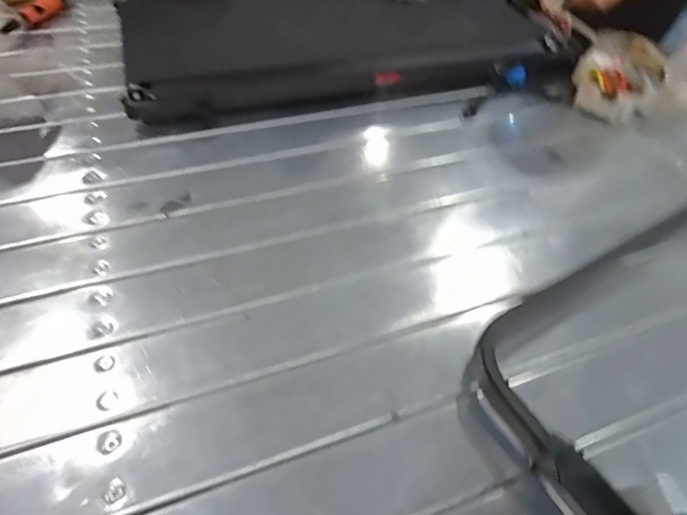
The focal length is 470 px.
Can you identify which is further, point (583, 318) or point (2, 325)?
point (583, 318)

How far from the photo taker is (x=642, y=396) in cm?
60.4

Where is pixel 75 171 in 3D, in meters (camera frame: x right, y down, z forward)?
(-0.453, -0.147, 0.777)

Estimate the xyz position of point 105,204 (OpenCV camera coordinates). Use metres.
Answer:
(-0.379, -0.086, 0.737)

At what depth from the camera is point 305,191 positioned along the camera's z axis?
0.81m

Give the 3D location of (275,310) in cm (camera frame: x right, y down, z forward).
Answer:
(-9.2, 6.9, 63.6)

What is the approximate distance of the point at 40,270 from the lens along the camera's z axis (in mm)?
638

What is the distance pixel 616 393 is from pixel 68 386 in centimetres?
65.7

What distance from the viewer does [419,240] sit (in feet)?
2.52

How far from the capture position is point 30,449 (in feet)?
1.62

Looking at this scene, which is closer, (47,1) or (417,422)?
(417,422)

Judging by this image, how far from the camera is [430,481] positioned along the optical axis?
1.655 ft

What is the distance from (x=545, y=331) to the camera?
25.69 inches

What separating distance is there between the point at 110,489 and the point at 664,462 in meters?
0.60

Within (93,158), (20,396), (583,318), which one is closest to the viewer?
(20,396)

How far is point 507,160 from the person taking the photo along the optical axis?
94.3 cm

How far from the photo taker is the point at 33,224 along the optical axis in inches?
27.19

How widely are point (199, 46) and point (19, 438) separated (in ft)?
2.48

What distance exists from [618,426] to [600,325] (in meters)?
0.14

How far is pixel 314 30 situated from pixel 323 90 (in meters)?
0.16

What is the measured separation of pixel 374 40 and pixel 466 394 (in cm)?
80.9

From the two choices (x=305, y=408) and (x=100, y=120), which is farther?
(x=100, y=120)

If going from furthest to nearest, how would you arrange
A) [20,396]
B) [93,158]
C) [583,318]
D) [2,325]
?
[93,158] → [583,318] → [2,325] → [20,396]
